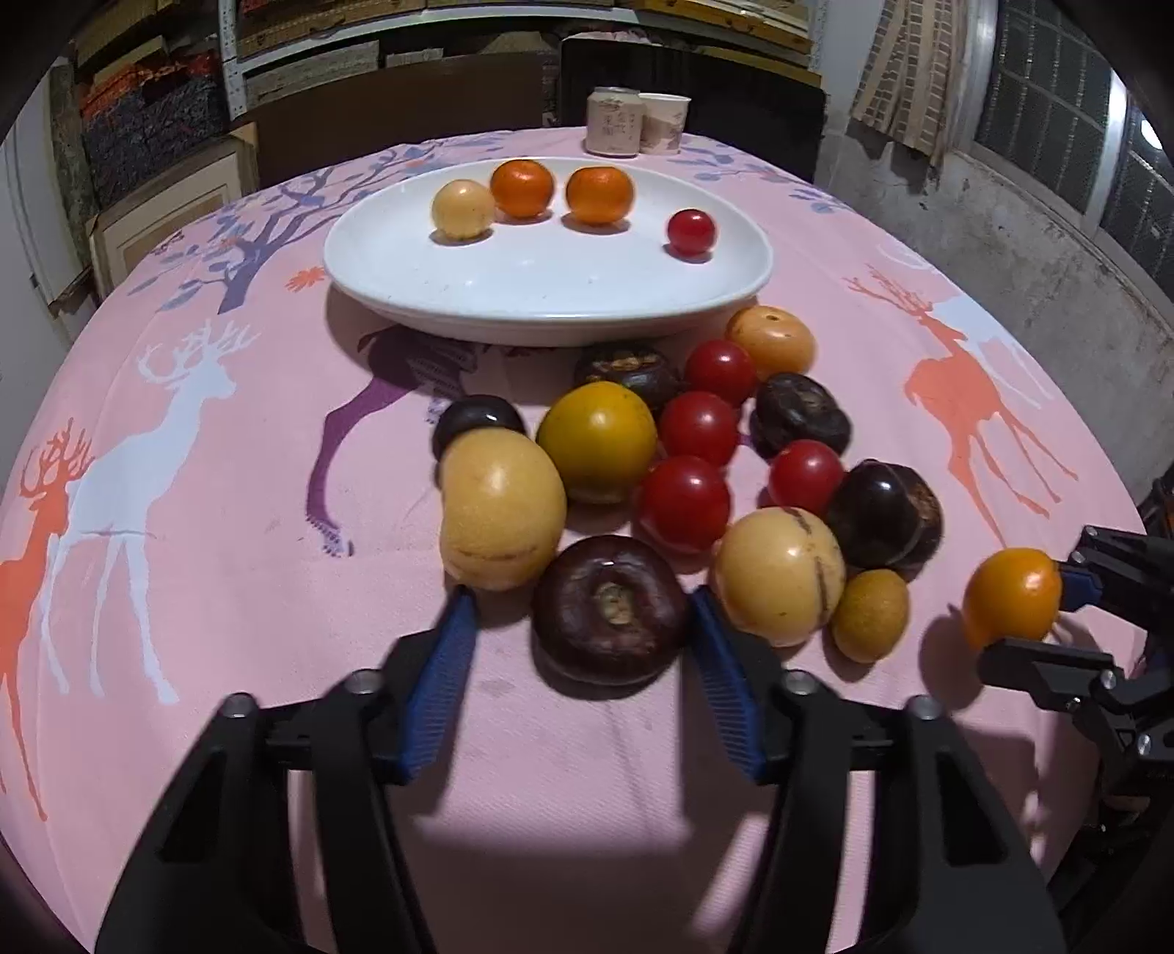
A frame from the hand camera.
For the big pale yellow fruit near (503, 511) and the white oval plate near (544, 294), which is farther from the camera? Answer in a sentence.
Of the pair the big pale yellow fruit near (503, 511) and the white oval plate near (544, 294), the one farther out is the white oval plate.

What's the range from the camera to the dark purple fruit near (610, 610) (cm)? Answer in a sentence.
The depth of the dark purple fruit near (610, 610) is 10.7cm.

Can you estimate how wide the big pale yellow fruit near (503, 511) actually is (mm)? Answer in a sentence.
The span of the big pale yellow fruit near (503, 511) from edge to edge is 31mm.

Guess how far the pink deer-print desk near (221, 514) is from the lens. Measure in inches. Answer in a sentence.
In camera coordinates, the pink deer-print desk near (221, 514) has a depth of 5.2in.

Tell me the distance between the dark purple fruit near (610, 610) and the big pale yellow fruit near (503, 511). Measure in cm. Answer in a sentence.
The actual distance between the dark purple fruit near (610, 610) and the big pale yellow fruit near (503, 511) is close to 3.5cm.

